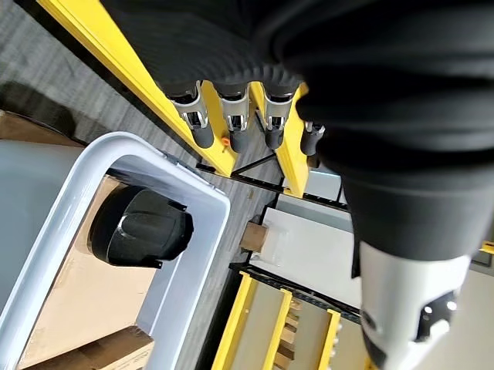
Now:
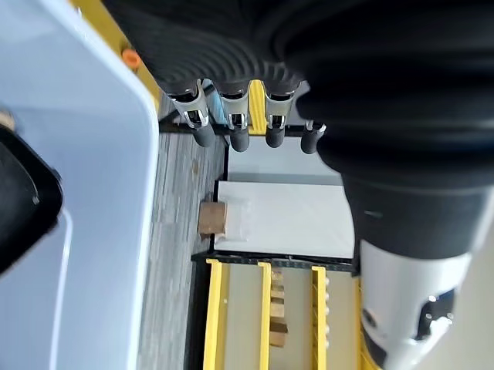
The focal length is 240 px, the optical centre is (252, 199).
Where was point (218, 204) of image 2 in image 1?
[261, 227]
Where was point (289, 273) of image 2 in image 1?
[307, 307]
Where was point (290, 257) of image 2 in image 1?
[313, 293]
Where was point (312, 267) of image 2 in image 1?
[327, 309]
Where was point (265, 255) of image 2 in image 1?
[291, 284]
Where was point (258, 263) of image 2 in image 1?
[281, 289]
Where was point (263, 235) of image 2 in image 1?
[294, 265]
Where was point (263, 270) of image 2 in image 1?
[284, 297]
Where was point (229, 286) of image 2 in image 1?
[253, 299]
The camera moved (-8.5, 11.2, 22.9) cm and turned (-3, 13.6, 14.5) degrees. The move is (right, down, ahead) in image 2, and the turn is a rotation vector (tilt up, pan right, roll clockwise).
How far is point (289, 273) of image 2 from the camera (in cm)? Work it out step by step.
Same point in image 1: (307, 307)
Lens distortion: small
With the camera's turn undone = (307, 307) rotated by (3, -13.6, -14.5) degrees = (271, 280)
Shift in x = 271 − 289 = -18 px
Pixels from centre = 271 − 252 = 19 px
Depth = (focal length × move right − pixels from centre × move ahead) ÷ shift = (240 × (-8.5) − 19 × 22.9) ÷ (-18) = (-2040 − 435.1) ÷ (-18) = -2475.1 ÷ (-18) = 137.5 cm
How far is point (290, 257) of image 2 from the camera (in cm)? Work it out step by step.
Same point in image 1: (313, 293)
Lens distortion: small
With the camera's turn undone = (313, 293) rotated by (3, -13.6, -14.5) degrees = (273, 265)
Shift in x = 273 − 290 = -17 px
Pixels from centre = 273 − 252 = 21 px
Depth = (focal length × move right − pixels from centre × move ahead) ÷ shift = (240 × (-8.5) − 21 × 22.9) ÷ (-17) = (-2040 − 480.9) ÷ (-17) = -2520.9 ÷ (-17) = 148.3 cm
